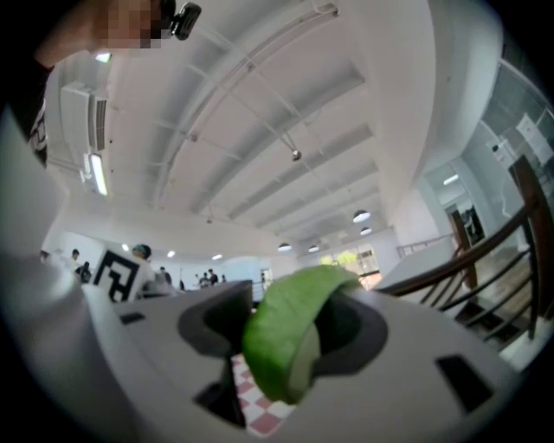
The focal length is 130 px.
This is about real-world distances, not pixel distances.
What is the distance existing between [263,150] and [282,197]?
2434mm

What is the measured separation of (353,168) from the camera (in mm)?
3848

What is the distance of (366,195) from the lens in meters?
5.061

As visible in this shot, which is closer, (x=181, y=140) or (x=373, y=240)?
(x=181, y=140)

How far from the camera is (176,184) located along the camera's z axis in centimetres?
303.3

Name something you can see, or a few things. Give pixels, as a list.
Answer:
- vegetable (281,342)

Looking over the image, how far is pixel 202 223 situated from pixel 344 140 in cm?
553.8

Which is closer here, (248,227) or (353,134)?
(353,134)

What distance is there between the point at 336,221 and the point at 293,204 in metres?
3.154

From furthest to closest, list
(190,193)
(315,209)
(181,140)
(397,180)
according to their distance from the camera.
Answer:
(315,209), (190,193), (397,180), (181,140)

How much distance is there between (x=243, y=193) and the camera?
14.074ft

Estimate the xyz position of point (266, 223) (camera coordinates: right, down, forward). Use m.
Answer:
(-0.649, 0.228, 6.223)

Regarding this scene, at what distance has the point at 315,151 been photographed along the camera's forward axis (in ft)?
10.477

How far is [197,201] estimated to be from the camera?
13.116ft

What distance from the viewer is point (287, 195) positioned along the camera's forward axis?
15.591ft

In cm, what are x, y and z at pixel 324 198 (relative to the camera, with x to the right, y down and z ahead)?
(177.2, -81.3, 502.8)

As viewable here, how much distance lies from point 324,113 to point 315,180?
87.12 inches

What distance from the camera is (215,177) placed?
10.777 feet
